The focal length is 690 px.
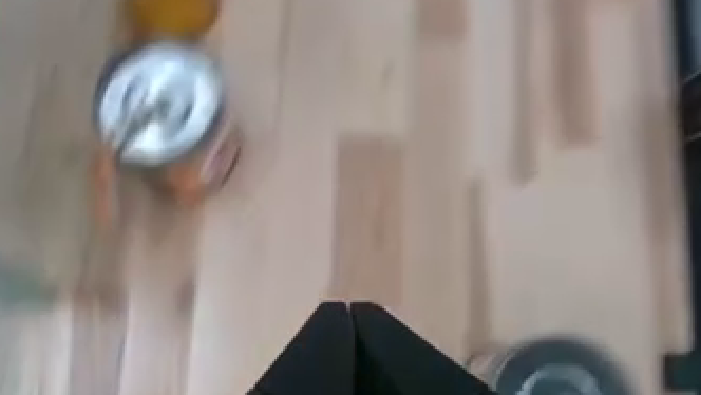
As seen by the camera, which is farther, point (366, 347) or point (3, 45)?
point (3, 45)

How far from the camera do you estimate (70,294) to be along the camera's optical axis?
445 millimetres

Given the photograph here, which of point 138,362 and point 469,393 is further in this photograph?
point 138,362

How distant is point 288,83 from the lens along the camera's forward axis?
49.5cm

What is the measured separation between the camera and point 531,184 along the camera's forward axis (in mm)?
482

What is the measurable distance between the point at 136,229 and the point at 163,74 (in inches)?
4.65

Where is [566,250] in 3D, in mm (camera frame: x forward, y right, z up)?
(470, 143, -36)

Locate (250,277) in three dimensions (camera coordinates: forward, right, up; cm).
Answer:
(45.5, -6.8, -5.4)

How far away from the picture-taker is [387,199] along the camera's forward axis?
0.47 meters

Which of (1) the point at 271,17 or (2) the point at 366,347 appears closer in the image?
(2) the point at 366,347

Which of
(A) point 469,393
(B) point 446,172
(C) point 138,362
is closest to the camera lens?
(A) point 469,393

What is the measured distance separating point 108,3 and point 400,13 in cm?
21.9

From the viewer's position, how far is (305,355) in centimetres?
8.3

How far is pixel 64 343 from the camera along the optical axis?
1.431 ft

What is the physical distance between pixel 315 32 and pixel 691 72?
10.63 inches

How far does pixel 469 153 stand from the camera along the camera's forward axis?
19.15 inches

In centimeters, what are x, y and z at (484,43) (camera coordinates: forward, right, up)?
(51.0, 9.6, 11.1)

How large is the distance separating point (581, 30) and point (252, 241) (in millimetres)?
284

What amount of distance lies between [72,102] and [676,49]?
0.44 m

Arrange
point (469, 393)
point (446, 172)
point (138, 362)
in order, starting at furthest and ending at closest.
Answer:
point (446, 172)
point (138, 362)
point (469, 393)

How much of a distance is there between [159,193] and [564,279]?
10.95 inches

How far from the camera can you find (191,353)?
0.44 meters

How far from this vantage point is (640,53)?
0.51 metres
